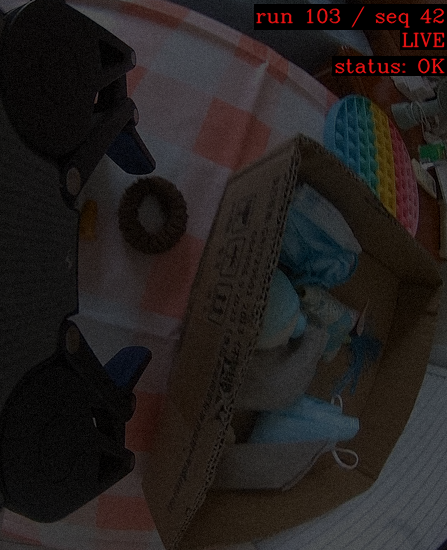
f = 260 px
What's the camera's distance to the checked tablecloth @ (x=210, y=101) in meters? 0.176
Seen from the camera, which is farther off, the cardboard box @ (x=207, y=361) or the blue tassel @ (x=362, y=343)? blue tassel
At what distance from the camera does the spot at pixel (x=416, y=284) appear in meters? 0.253
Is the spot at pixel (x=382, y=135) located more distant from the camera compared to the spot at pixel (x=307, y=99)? yes
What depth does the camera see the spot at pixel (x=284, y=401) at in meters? 0.159
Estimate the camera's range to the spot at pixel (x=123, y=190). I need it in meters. 0.155
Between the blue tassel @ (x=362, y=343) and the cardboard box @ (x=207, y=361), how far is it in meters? 0.187
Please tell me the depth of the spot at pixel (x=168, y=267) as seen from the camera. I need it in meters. 0.170
